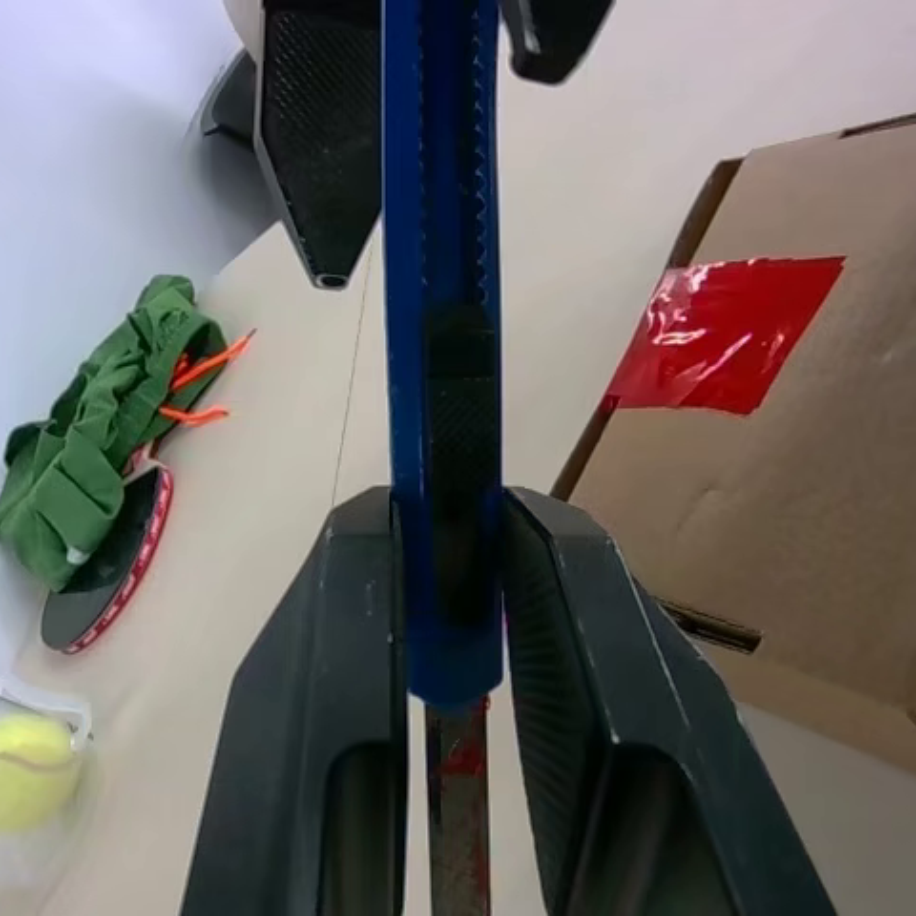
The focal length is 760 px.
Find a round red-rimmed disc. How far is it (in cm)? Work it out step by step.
Position in the image: (107, 575)
Edges: (52, 650), (170, 478)
Size in pixels = √((170 − 52)² + (650 − 478)²) = 209 px
Physical size ≈ 15.4 cm
Depth = focal length × physical size / size in pixels = 760 × 15.4 / 209 = 56.0 cm
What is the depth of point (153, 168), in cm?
88.2
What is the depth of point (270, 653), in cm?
6.6
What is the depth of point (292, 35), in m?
0.129
